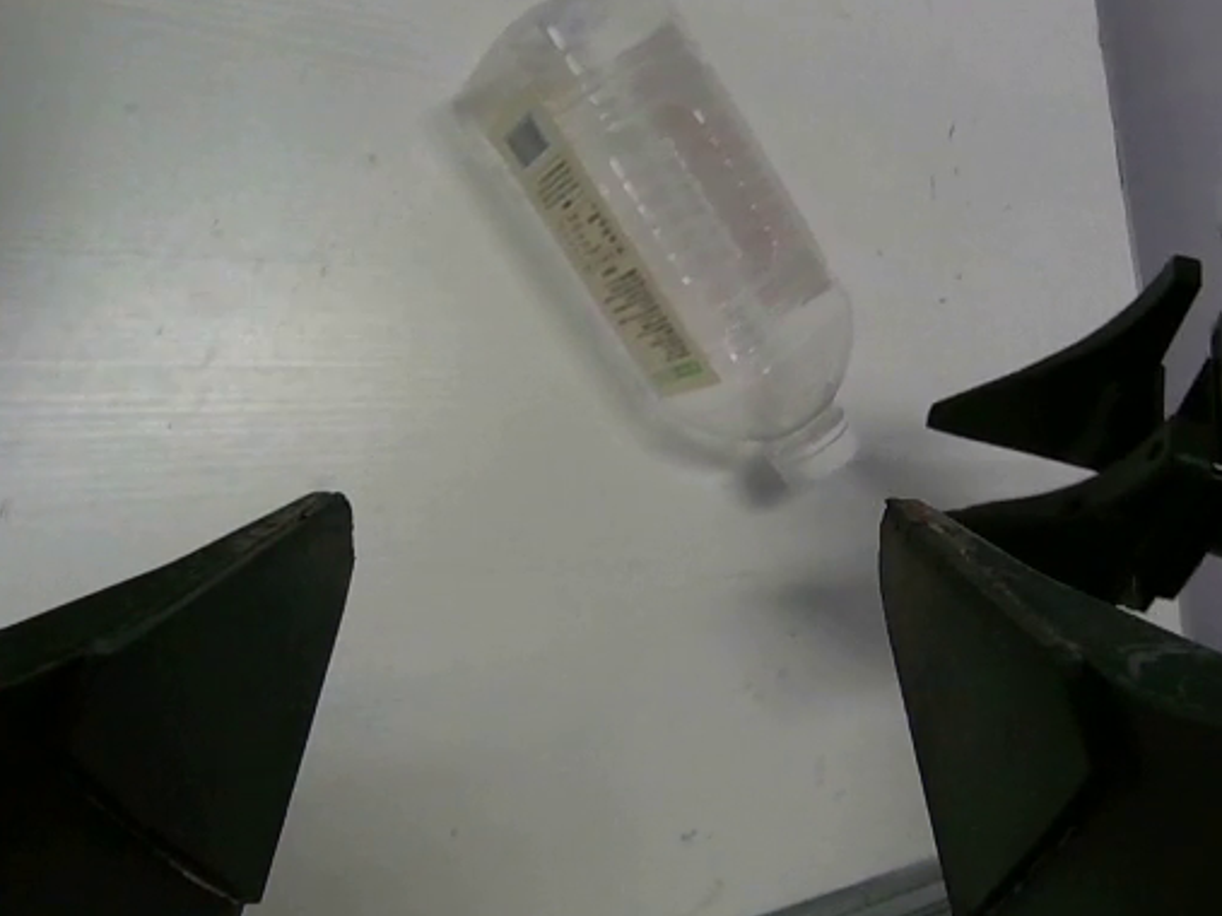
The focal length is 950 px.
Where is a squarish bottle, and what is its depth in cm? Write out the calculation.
Location: (618, 136)
Endpoints: (534, 11), (813, 473)
Size in pixels = sqrt((813 - 534)^2 + (473 - 11)^2) = 540 px
Physical size ≈ 22.2 cm
Depth = focal length * physical size / size in pixels = 950 * 22.2 / 540 = 39.1 cm
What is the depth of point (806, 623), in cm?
46.8
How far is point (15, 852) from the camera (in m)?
0.073
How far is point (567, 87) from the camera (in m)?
0.357
